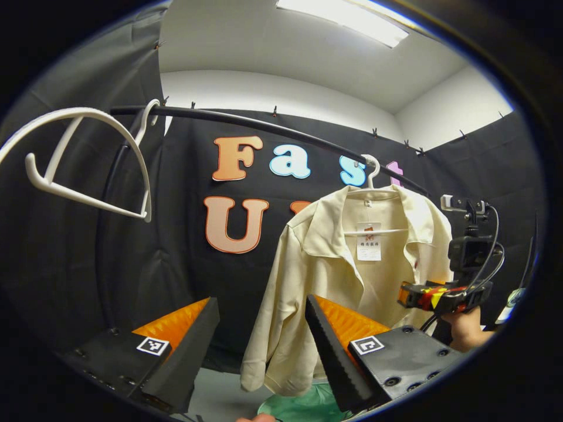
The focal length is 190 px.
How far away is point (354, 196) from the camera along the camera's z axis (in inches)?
14.86

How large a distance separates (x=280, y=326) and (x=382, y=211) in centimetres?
35.4

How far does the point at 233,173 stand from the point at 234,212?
9.30 inches

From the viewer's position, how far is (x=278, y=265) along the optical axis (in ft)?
1.306

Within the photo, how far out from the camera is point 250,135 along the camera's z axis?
1023 mm

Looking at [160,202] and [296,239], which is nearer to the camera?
[296,239]

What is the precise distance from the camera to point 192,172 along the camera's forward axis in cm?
90.3

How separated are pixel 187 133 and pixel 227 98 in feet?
2.727

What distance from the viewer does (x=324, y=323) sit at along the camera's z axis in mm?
100

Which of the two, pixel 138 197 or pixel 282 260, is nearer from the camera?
pixel 282 260

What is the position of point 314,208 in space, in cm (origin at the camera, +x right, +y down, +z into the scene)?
(7.1, -0.5, 40.1)

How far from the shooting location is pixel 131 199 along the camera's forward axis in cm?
62.8

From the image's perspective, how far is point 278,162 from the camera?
0.987 m

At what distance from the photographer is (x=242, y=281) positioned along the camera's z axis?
2.736 ft

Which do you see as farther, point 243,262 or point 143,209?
point 243,262

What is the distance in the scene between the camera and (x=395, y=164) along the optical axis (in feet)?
3.704

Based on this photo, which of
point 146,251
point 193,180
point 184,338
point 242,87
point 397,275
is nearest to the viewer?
point 184,338

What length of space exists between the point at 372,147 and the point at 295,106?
103.6cm

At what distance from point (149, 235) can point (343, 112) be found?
7.443 feet

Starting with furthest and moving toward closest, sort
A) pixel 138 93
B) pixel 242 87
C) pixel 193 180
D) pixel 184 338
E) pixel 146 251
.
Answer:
pixel 242 87 > pixel 193 180 > pixel 146 251 > pixel 138 93 > pixel 184 338

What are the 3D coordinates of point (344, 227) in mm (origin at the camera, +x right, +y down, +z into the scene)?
(129, 38, 366)

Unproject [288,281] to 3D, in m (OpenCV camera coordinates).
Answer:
(0.018, 0.162, 0.360)

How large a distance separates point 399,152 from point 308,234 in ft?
4.199
